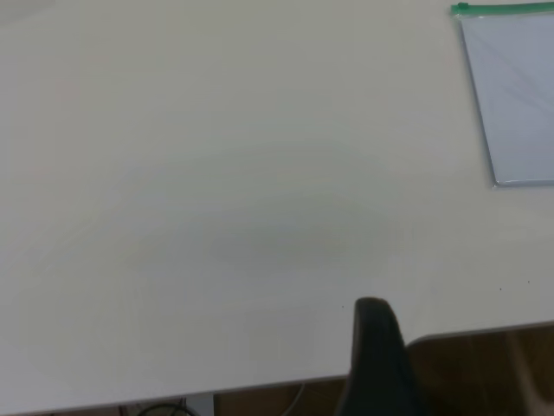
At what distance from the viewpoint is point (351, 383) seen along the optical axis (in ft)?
0.295

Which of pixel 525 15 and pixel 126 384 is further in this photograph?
pixel 525 15

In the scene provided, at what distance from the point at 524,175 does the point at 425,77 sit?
146 mm

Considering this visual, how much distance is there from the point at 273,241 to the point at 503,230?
0.213 m

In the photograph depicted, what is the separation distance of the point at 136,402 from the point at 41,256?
16.8 centimetres

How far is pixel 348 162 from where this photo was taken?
534mm

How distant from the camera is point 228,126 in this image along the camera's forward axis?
559 millimetres

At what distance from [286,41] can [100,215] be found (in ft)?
0.920

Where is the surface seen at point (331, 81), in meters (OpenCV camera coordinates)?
(0.053, -0.145, 0.577)

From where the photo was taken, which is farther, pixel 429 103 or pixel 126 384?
pixel 429 103

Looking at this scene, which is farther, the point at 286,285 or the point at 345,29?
the point at 345,29

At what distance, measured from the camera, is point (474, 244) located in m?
0.491

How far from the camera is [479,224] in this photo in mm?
499

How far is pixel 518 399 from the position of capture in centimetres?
89.3

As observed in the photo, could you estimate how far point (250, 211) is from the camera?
51.7 centimetres

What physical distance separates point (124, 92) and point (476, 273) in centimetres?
40.9

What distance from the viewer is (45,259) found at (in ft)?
1.662

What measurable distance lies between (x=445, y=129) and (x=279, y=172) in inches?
6.90

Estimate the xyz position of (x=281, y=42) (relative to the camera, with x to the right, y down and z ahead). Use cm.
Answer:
(-0.1, -19.6, 60.4)

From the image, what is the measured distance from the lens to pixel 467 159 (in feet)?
1.734

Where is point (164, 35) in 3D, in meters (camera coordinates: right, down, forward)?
(-0.136, -0.207, 0.617)
